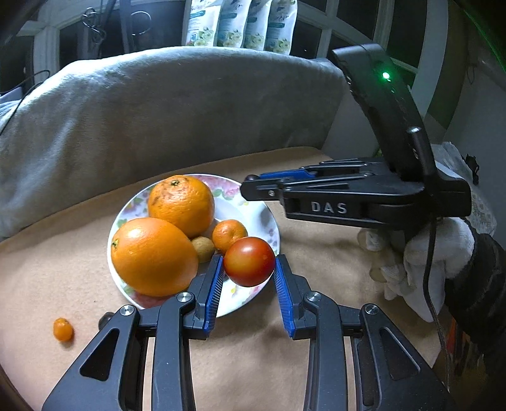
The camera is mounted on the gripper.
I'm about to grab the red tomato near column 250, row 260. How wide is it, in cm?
3.0 centimeters
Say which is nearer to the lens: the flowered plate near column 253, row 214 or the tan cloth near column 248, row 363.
the tan cloth
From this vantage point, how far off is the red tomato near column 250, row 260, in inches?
4.1 inches
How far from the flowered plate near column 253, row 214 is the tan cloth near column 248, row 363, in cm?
15.5 centimeters
